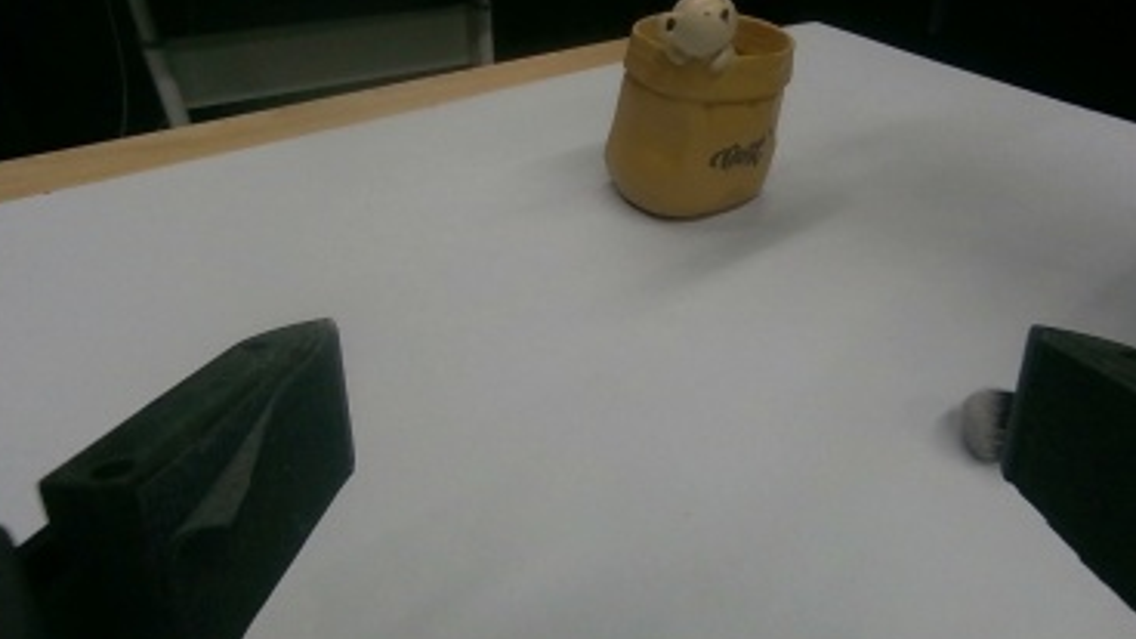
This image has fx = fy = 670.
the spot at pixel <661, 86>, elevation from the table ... 0.06 metres
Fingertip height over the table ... 0.09 metres
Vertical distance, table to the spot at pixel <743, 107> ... 0.06 metres
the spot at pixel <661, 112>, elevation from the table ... 0.05 metres
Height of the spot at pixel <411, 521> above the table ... 0.00 metres
